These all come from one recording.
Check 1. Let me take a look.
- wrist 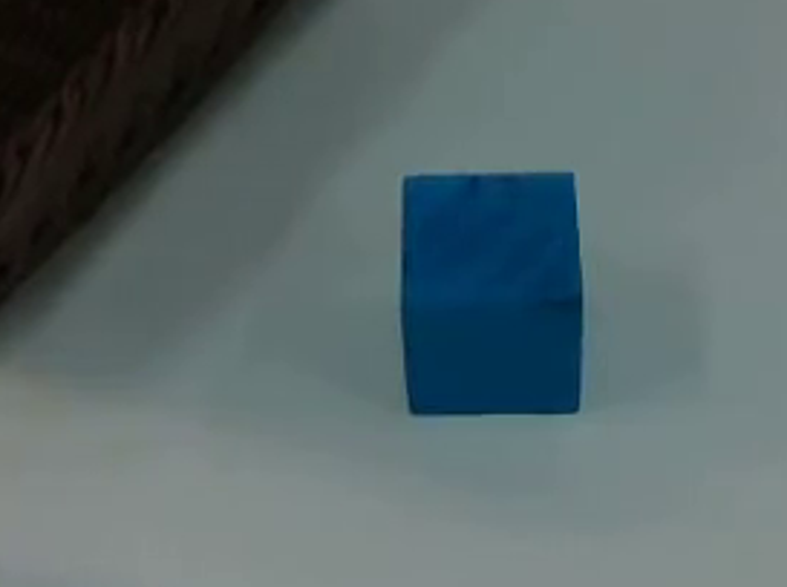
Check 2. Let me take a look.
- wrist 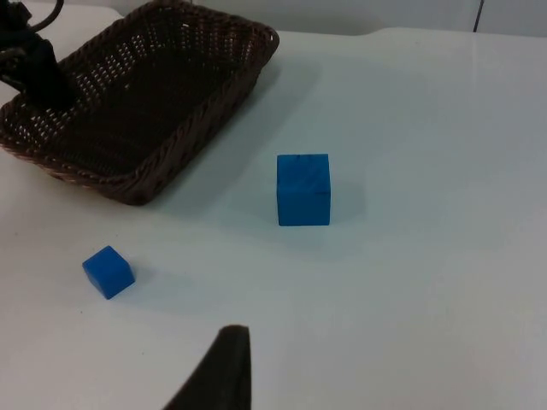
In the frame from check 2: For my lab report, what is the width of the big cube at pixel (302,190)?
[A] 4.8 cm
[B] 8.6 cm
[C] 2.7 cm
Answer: [A] 4.8 cm
